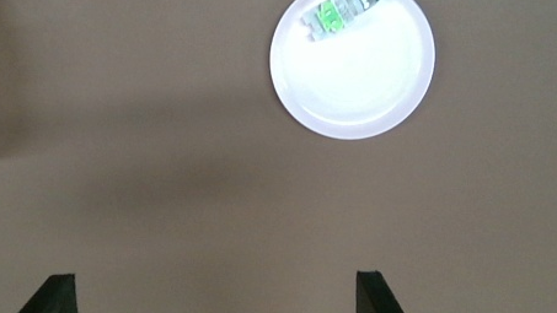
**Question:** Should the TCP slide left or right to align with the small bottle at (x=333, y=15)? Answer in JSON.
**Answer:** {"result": "right"}

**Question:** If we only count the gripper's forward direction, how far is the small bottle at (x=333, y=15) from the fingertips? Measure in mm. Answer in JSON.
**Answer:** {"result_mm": 368}

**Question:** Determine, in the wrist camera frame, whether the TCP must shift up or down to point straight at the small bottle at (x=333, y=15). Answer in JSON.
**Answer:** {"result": "up"}

